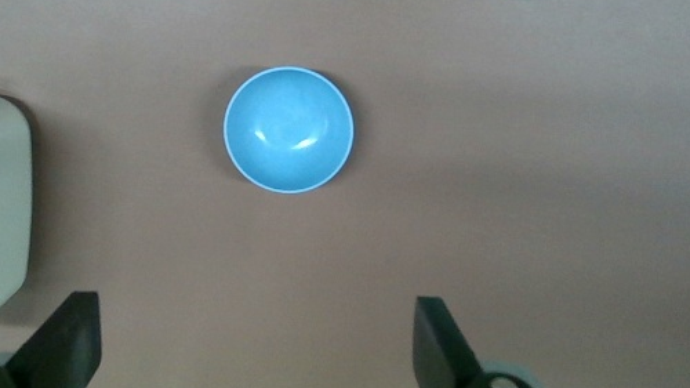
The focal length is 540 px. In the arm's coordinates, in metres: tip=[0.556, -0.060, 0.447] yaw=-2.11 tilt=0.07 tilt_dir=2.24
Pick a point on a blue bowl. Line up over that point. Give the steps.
Blue bowl: at (289, 124)
Spot straight below the gripper: (291, 118)
Error right in the picture ≈ -0.003 m
Error up in the picture ≈ -0.008 m
Picture right, in the arm's axes = (cos(yaw), sin(yaw)) = (cos(-2.11), sin(-2.11)) = (-0.513, -0.858)
Picture up, in the arm's axes = (-sin(yaw), cos(yaw)) = (0.858, -0.513)
Move = error right × picture right + error up × picture up = -0.003 × (-0.513, -0.858) + (-0.008) × (0.858, -0.513) = (-0.005, 0.007) m
Goal = tip + move = (0.556, -0.060) + (-0.005, 0.007) = (0.551, -0.053) m
Length of the move = √((-0.005)² + 0.007²) = 0.009 m
Lined up to begin with (within 0.02 m)? 0.009 < 0.02, so yes
